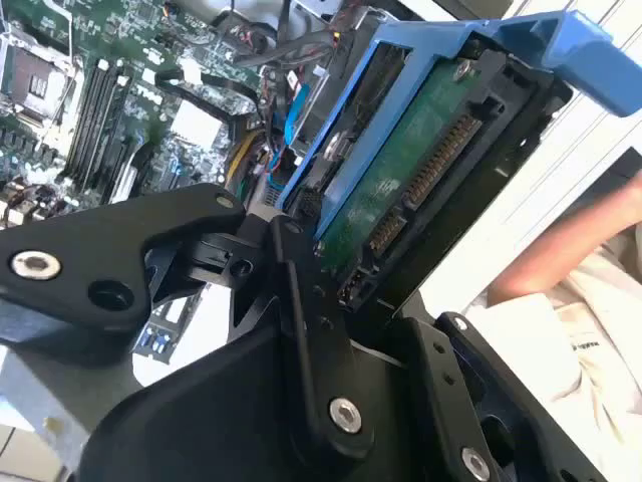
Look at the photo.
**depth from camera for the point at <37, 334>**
6.0 centimeters

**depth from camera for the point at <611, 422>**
62.3 centimeters

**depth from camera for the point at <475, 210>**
9.4 centimeters

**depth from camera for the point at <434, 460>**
6.9 centimeters

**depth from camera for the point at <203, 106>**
40.8 centimeters

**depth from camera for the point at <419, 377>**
8.5 centimeters

